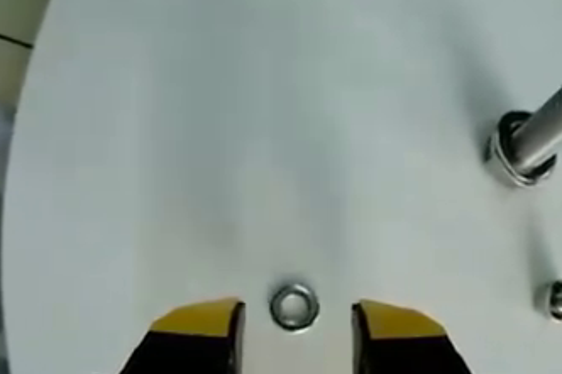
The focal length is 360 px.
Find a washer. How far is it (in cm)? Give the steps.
Position in the image: (293, 305)
Endpoints: (269, 307), (319, 307)
Span in pixels = 319 − 269 = 50 px
Physical span ≈ 1.9 cm
Depth = focal length × physical span / span in pixels = 360 × 1.9 / 50 = 13.7 cm
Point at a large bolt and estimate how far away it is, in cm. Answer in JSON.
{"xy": [544, 127], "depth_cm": 11.2}
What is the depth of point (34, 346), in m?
0.126
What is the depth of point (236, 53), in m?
0.183
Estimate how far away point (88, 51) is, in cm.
19.2
